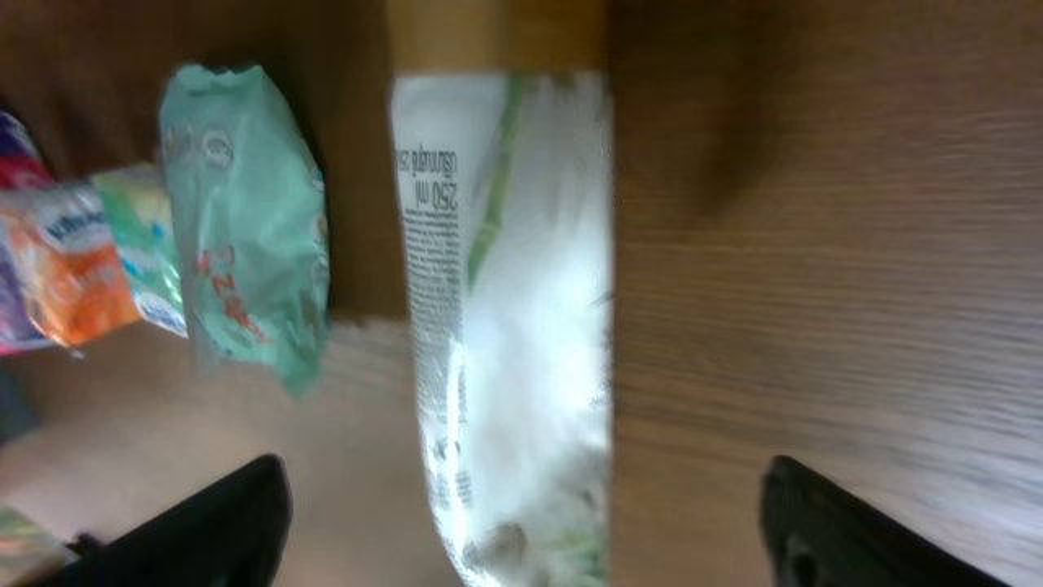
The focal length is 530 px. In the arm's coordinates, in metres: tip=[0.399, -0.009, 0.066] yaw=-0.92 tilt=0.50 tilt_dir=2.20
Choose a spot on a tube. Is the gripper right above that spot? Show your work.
Tube: pixel (509, 326)
Going straight down, the gripper lands at: (640, 318)
Gap right in the image ≈ -0.010 m
Gap up in the image ≈ 0.023 m
Image right, in the arm's axes = (cos(yaw), sin(yaw)) = (cos(-0.92), sin(-0.92)) = (0.606, -0.796)
Image up, in the arm's axes = (-sin(yaw), cos(yaw)) = (0.796, 0.606)
Move = gap right × image right + gap up × image up = -0.010 × (0.606, -0.796) + 0.023 × (0.796, 0.606) = (0.012, 0.022) m
Goal = tip + move = (0.399, -0.009) + (0.012, 0.022) = (0.411, 0.013) m
Length of the move = √(0.012² + 0.022²) = 0.025 m
Lined up (within 0.02 m)? 0.025 ≥ 0.02, so no
